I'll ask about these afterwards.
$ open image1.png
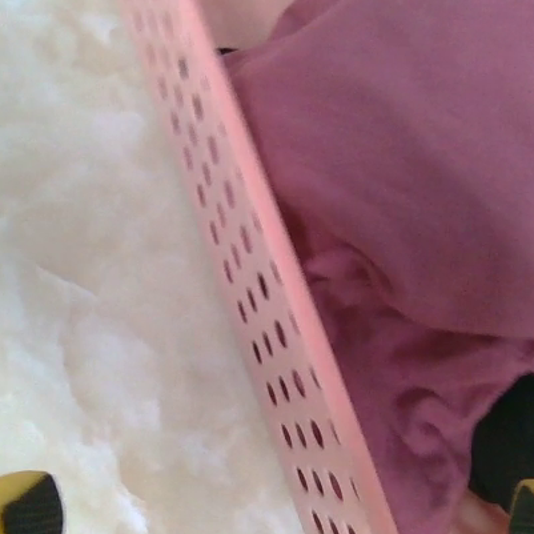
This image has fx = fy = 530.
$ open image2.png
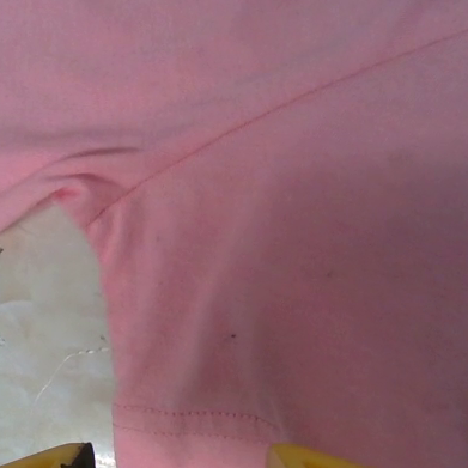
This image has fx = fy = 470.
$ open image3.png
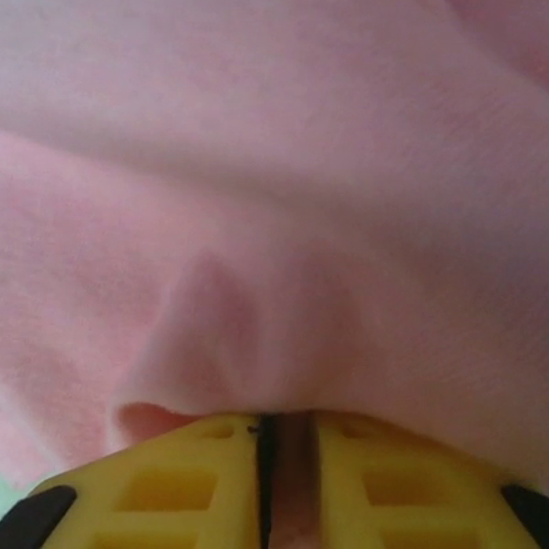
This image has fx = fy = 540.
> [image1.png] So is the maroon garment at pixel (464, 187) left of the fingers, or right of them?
right
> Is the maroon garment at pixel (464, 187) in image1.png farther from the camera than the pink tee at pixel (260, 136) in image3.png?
yep
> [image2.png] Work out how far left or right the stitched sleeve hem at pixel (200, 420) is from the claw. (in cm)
right by 0.7
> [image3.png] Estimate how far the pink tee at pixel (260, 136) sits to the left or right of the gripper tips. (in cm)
left by 0.4
